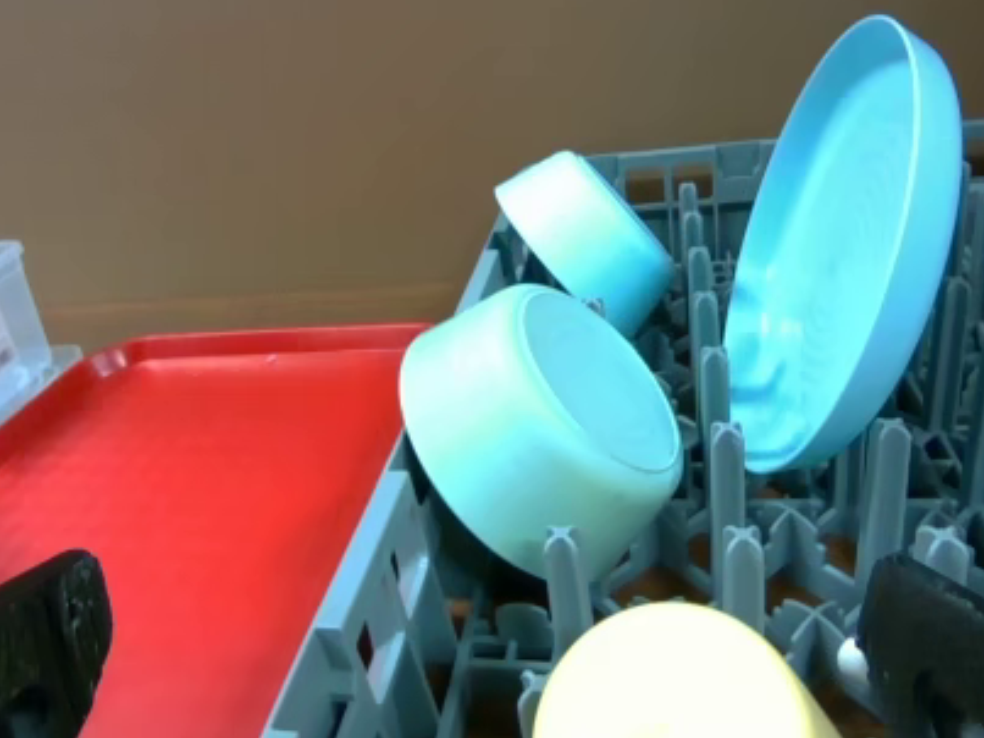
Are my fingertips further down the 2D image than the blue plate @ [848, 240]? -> Yes.
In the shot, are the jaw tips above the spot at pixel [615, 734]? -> Yes.
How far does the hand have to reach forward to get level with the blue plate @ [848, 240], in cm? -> 25.0 cm.
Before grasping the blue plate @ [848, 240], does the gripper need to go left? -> no
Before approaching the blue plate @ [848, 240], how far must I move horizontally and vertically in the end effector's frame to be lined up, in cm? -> Right by 15.5 cm / down by 4.6 cm.
